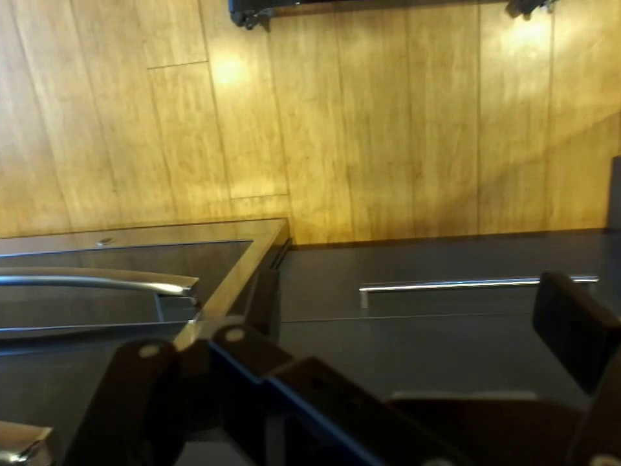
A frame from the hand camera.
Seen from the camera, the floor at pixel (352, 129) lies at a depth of 40.4 in.
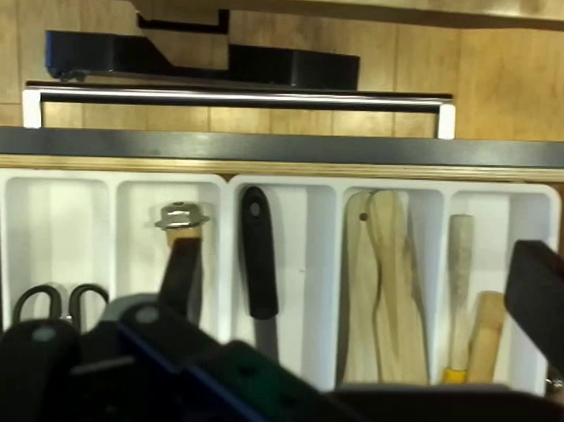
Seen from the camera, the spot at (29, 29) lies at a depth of 47.8 in.
